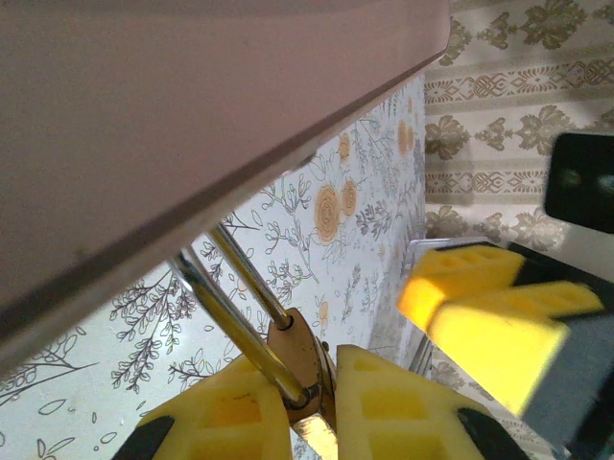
> Can you tell how far the surface at 534,142 is from the camera in meters?
Close to 0.530 m.
> How far off is the surface at 197,436 from whoever took this picture in meters?
That's 0.058 m.
> Need depth of the surface at 576,100 from the camera. (Unit: meters)
About 0.499 m.
